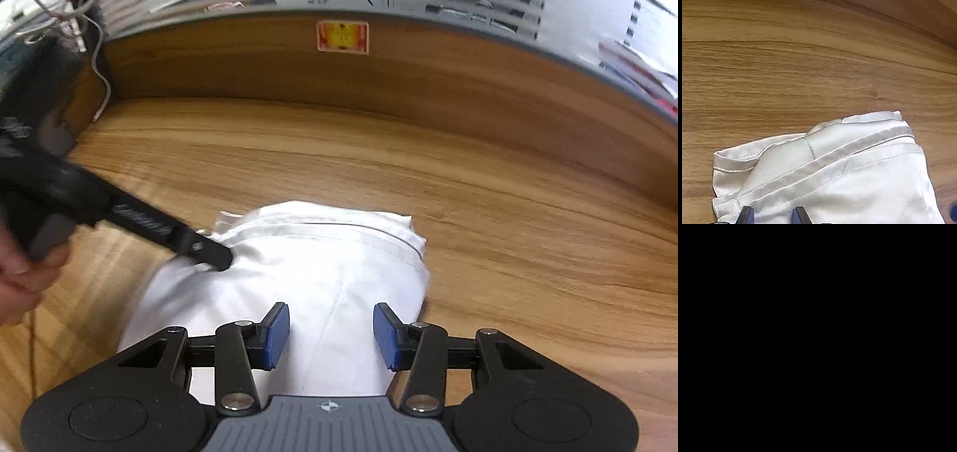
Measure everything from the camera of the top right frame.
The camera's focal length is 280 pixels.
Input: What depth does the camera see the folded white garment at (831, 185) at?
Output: 6.4 in
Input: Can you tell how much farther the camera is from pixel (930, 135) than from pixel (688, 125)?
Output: 6.7 in
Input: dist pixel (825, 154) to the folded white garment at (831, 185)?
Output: 0.8 in
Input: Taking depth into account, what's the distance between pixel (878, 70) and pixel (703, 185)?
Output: 10.3 in
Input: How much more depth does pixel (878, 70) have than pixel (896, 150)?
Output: 6.2 in
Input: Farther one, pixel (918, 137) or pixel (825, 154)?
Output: pixel (918, 137)
